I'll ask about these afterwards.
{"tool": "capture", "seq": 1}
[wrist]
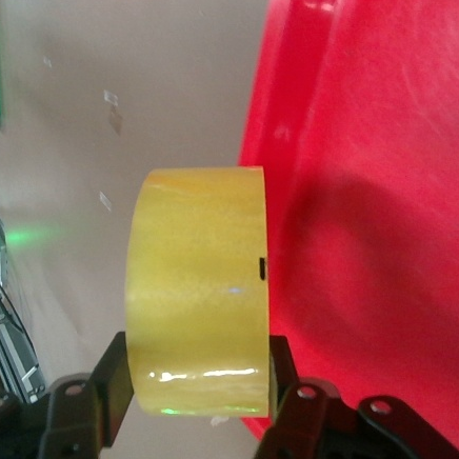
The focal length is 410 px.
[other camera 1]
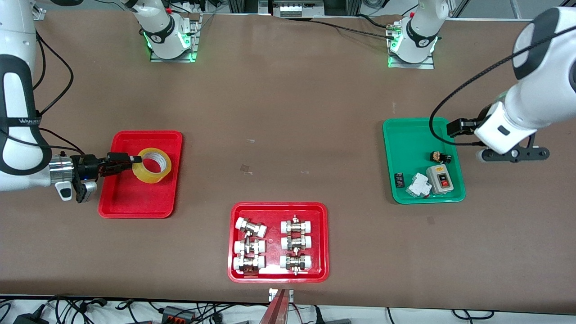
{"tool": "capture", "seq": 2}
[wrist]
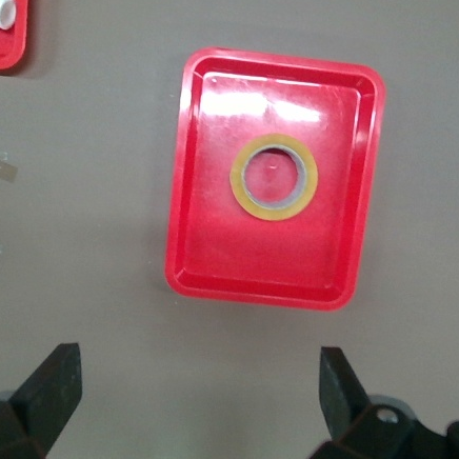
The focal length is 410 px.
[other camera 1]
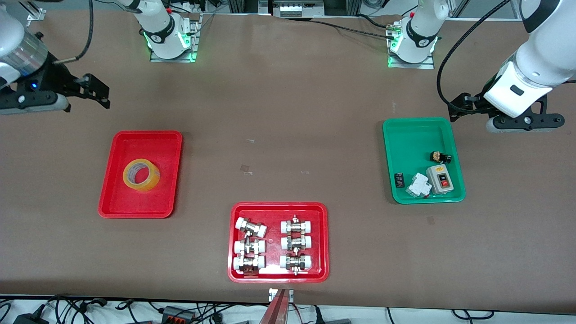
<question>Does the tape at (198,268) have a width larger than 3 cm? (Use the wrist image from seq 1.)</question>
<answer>yes</answer>
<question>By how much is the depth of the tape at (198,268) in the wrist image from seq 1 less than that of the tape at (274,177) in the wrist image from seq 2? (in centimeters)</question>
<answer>43.3 cm</answer>
